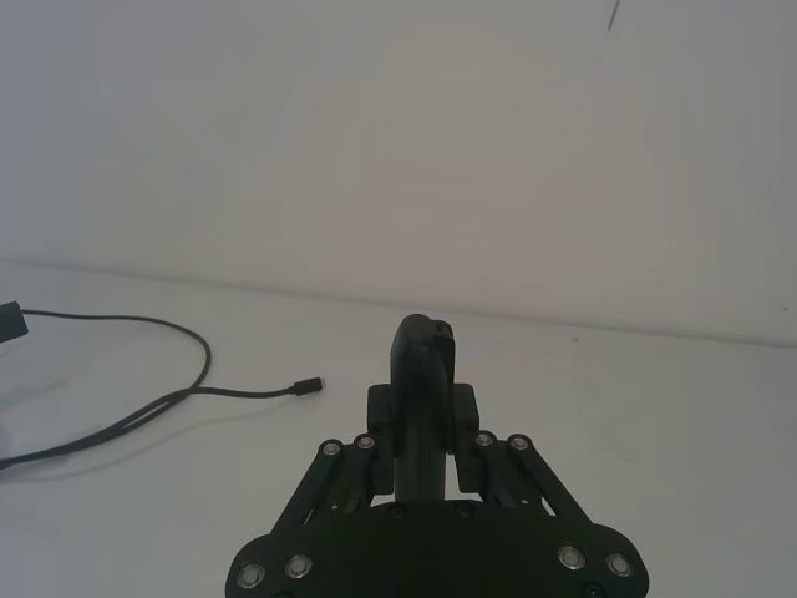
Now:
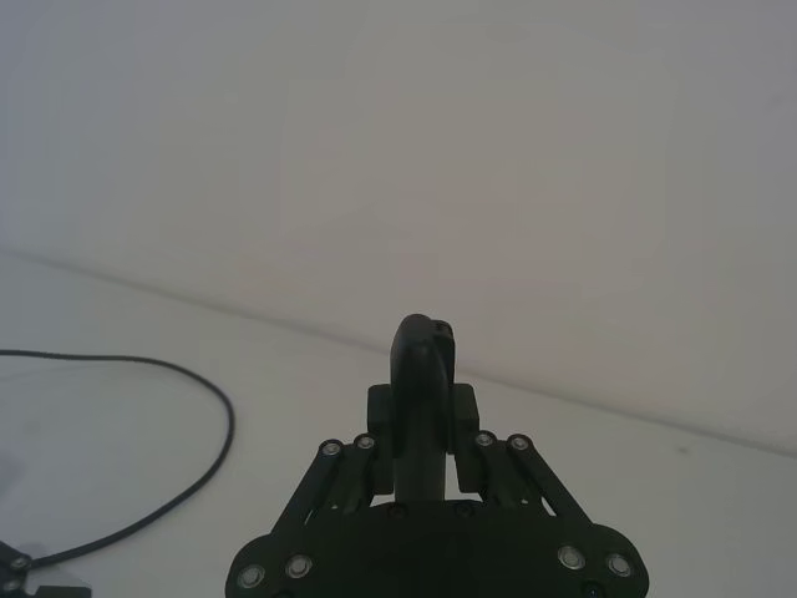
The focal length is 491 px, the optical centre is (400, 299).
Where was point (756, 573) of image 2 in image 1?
[637, 395]
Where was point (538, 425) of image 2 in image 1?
[473, 318]
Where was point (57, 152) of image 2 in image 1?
[45, 150]
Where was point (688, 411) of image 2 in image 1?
[594, 293]
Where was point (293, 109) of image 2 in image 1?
[236, 85]
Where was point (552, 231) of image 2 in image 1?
[460, 157]
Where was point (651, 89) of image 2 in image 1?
[515, 29]
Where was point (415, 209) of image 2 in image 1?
[349, 156]
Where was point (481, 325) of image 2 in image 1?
[419, 247]
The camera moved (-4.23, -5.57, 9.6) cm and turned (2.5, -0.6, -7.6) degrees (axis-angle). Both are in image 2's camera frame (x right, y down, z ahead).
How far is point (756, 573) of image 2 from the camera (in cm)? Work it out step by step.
Same point in image 1: (637, 395)
Lens distortion: small
Without the rotation = (637, 395) rotated by (-2.5, 0.6, 7.6) degrees = (630, 449)
Disparity in x = 630 - 756 = -126 px
Pixels from centre = 630 - 400 = 230 px
Depth = (focal length * move right - pixels from centre * move ahead) / disparity = (491 * (-4.23) - 230 * 9.6) / (-126) = (-2076.93 - 2208) / (-126) = -4284.93 / (-126) = 34.0 cm
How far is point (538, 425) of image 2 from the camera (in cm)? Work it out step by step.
Same point in image 1: (473, 318)
Lens distortion: small
Without the rotation = (473, 318) rotated by (-2.5, 0.6, 7.6) degrees = (474, 349)
Disparity in y = 349 - 425 = -76 px
Pixels from centre = 349 - 299 = 50 px
Depth = (focal length * move down - pixels from centre * move ahead) / disparity = (491 * (-5.57) - 50 * 9.6) / (-76) = (-2734.87 - 480) / (-76) = -3214.87 / (-76) = 42.3 cm
